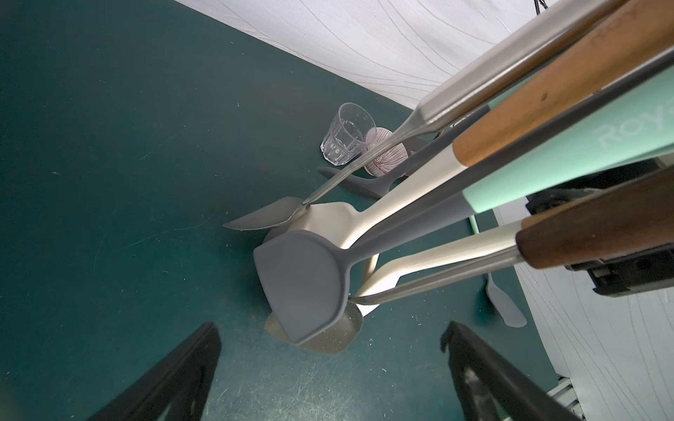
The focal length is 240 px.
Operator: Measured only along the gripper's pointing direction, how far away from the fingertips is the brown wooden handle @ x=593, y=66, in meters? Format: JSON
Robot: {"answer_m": 0.027}
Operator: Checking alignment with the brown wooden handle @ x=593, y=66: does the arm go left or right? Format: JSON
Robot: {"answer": "right"}
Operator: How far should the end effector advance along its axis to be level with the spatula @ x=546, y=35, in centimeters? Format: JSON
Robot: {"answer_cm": 4.9}
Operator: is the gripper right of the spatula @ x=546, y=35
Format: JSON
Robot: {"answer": false}
